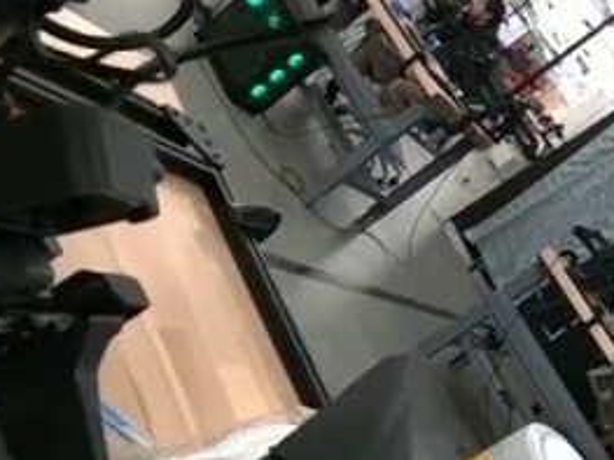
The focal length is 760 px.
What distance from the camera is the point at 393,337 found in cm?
356.4

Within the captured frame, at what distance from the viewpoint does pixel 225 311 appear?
0.674 meters

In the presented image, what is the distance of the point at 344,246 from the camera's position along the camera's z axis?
12.468ft

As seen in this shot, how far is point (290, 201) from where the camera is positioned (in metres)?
3.571

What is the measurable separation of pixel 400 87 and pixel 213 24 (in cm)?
96.9

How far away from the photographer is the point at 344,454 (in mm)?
74

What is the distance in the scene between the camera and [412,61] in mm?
3499

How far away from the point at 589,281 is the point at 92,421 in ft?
11.316

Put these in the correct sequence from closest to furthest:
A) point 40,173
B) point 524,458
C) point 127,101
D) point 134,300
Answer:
point 40,173, point 134,300, point 524,458, point 127,101

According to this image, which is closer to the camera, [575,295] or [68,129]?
[68,129]

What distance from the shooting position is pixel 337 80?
3721 mm

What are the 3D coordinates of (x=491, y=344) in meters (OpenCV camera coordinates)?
(0.851, 0.528, 3.405)

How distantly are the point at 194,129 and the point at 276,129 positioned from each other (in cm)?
327.2

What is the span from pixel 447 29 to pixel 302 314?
1.690 metres

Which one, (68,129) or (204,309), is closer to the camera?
(68,129)

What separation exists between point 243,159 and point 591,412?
6.098 ft

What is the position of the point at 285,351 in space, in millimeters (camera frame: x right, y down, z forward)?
(-17, 110, 695)

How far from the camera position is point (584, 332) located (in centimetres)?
314.2

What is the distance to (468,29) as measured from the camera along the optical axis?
3.693 meters

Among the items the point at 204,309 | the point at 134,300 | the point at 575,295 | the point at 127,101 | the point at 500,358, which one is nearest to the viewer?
the point at 134,300

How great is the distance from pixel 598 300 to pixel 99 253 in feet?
9.979

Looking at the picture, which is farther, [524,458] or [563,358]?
[563,358]

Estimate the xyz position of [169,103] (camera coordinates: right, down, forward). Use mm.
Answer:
(-136, -129, 826)
